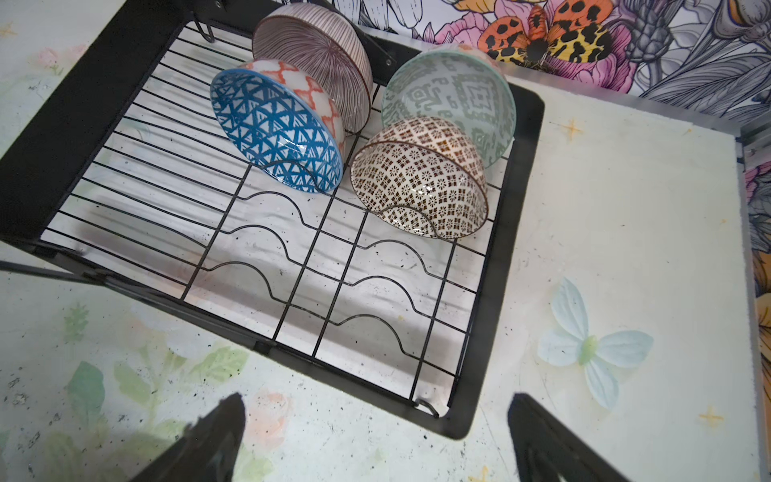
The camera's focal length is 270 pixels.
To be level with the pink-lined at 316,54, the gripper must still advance 26.6 cm.
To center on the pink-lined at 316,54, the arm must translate left.
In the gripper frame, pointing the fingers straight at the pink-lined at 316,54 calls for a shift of 5.8 cm to the left and 13.4 cm up.
